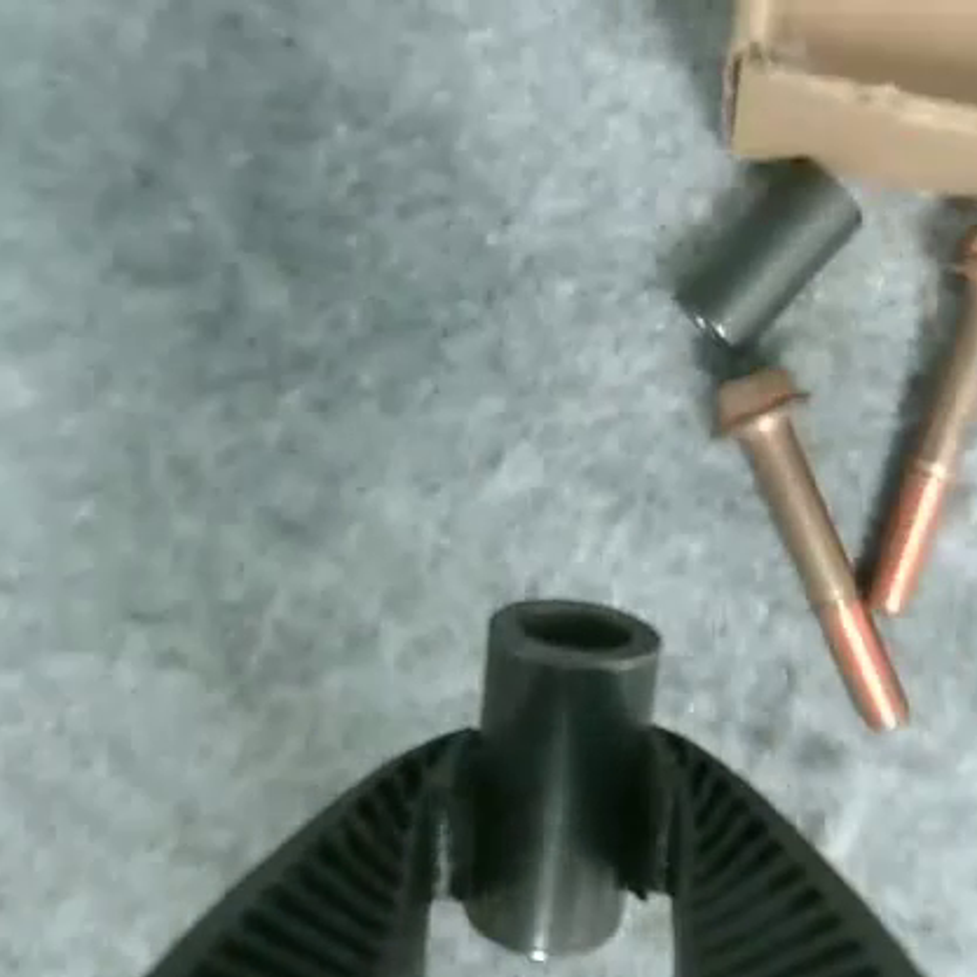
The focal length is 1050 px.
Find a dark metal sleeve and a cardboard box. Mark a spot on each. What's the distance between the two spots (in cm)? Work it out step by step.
Dark metal sleeve: pixel (558, 762), depth ≈ 10.9 cm
Cardboard box: pixel (905, 64), depth ≈ 19.9 cm
Difference across the image ≈ 12.9 cm
Depth difference = 19.9 - 10.9 = 9.0 cm
Straight-line distance = sqrt(difference across the image^2 + depth difference^2) = sqrt(12.9^2 + 9.0^2) = 15.7 cm
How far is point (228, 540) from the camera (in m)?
0.22
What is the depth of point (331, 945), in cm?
8.9
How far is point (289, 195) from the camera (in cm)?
21.5
